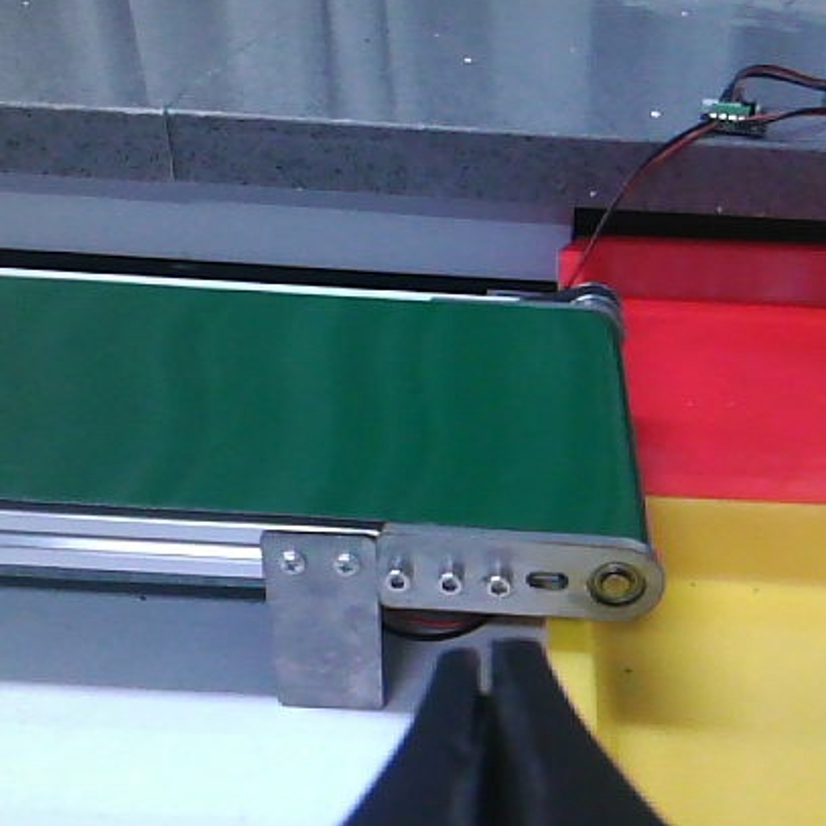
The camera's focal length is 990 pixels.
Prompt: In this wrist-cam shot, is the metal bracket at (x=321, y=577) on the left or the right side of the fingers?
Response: Left.

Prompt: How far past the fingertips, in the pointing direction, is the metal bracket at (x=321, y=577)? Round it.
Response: Roughly 16cm.

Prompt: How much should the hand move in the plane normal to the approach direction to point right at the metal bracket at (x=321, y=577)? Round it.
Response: Left: 5cm; down: 7cm.

